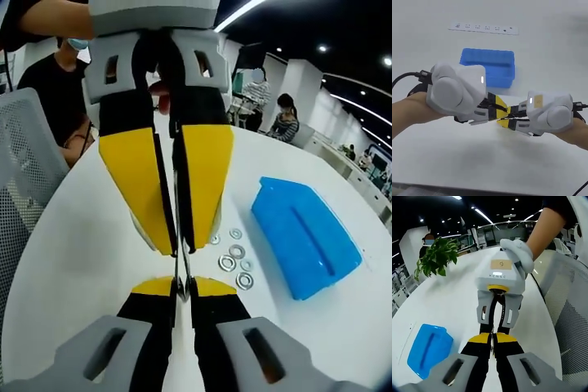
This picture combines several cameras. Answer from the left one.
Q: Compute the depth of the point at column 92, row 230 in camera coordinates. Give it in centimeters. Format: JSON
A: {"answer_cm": 15.4}
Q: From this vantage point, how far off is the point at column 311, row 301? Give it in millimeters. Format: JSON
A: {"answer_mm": 141}
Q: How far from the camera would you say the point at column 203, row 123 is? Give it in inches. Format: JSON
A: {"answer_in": 2.4}
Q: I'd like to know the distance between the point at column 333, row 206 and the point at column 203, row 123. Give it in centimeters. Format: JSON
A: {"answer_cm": 48.9}
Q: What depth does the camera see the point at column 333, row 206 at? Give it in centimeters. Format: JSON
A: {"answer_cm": 36.5}
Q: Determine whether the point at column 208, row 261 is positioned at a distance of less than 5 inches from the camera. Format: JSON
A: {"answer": false}
